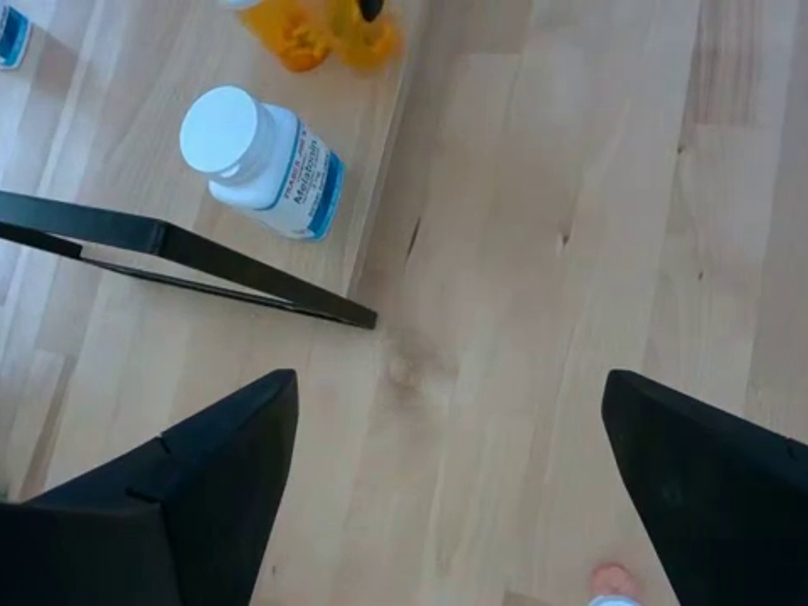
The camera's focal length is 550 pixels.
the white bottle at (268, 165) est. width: 5.1 cm.
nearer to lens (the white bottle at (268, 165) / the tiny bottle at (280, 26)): The white bottle.
